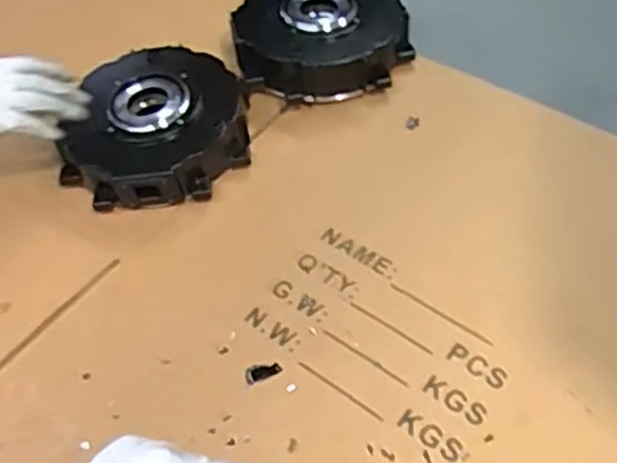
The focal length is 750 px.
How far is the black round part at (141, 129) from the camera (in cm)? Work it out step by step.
Opposite edges: (56, 142), (250, 142)
Actual size: about 18.5 cm
Size in pixels = 250 - 56 = 194 px
Depth = focal length * actual size / size in pixels = 750 * 18.5 / 194 = 71.5 cm
